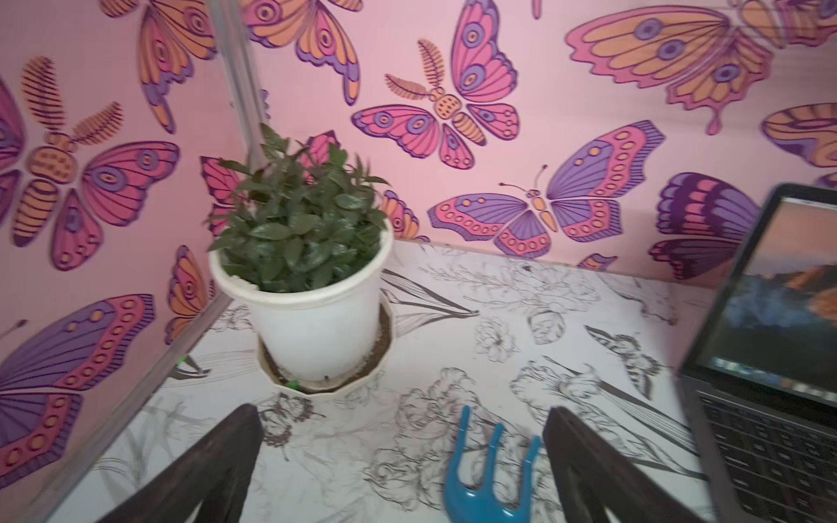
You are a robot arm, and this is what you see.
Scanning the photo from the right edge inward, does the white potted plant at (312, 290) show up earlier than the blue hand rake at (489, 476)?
No.
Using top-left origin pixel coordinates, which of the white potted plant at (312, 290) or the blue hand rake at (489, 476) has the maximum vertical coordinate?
The blue hand rake.
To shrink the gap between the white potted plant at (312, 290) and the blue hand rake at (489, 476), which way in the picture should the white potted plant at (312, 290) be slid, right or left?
Right.
